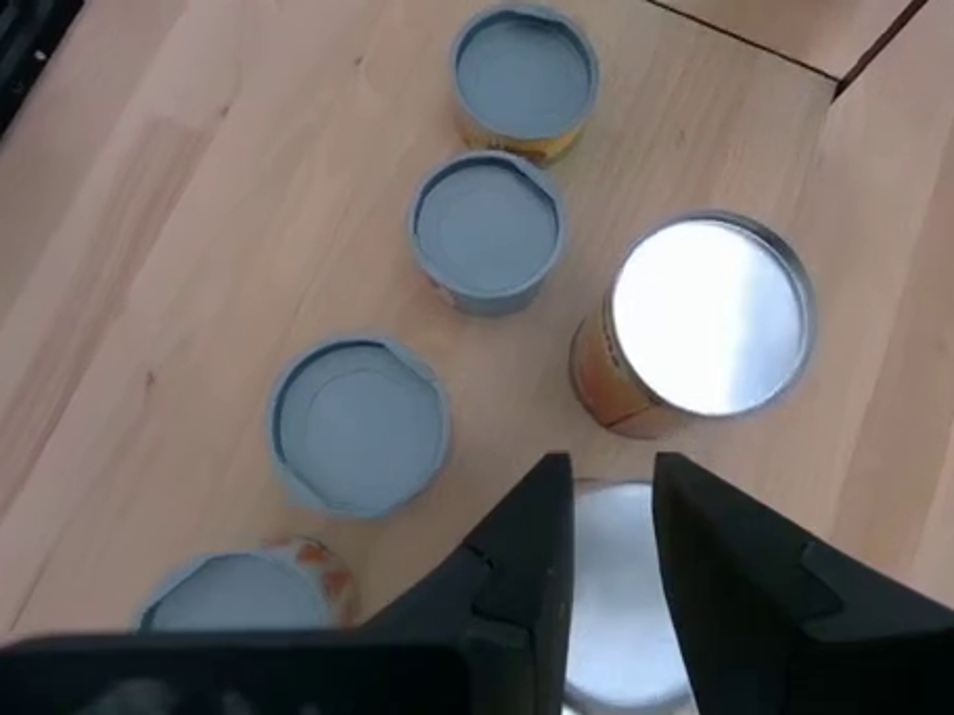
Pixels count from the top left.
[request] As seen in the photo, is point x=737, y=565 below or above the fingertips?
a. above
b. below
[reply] b
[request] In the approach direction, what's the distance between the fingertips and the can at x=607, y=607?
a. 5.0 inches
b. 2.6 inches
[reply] b
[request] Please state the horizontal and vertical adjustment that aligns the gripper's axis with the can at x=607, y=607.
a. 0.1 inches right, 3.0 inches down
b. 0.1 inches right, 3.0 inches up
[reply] a
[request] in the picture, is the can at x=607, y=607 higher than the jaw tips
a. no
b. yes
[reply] a
